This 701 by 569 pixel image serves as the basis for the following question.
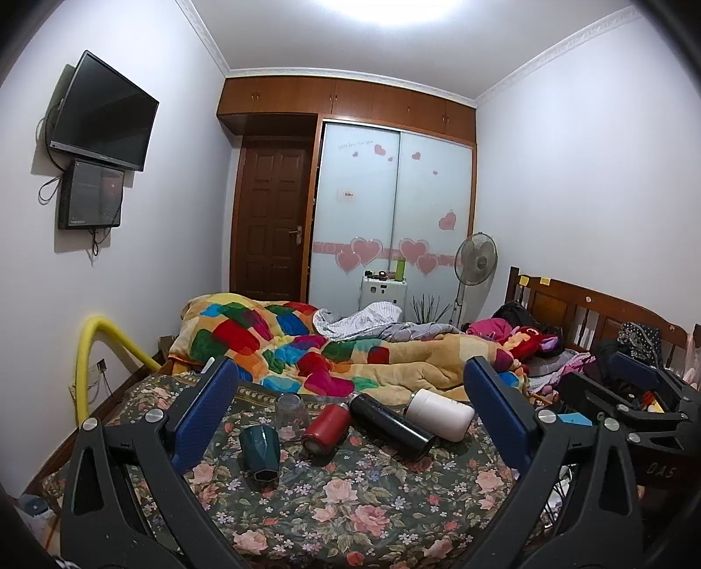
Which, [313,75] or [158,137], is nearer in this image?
[158,137]

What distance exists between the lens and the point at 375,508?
0.312 m

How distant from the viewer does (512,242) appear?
1.791 metres

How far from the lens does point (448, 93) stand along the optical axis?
210.1cm

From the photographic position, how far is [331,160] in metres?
2.230

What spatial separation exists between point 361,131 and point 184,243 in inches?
72.02

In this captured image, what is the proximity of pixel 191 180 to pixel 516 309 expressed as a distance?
258.6 cm

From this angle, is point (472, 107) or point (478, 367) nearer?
point (478, 367)

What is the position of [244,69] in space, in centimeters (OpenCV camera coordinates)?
(-103.7, -206.4, 185.4)

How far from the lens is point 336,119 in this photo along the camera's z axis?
2.111 m

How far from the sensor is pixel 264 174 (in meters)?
2.750

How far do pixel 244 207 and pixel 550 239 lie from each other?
2.910 m

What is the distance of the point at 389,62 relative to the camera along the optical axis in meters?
1.741

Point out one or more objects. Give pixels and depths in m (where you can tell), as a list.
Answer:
- clear glass [290,412]
- wooden headboard [583,311]
- colourful patchwork quilt [307,346]: 1.029 m
- yellow pipe [84,360]
- red bottle [327,429]: 0.436 m
- black bottle [390,427]: 0.458 m

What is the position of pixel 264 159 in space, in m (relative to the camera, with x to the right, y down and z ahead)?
(-0.979, -1.392, 2.717)

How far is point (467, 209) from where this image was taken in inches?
94.05

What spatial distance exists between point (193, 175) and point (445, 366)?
225.5cm

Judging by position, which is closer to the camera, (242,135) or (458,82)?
(458,82)
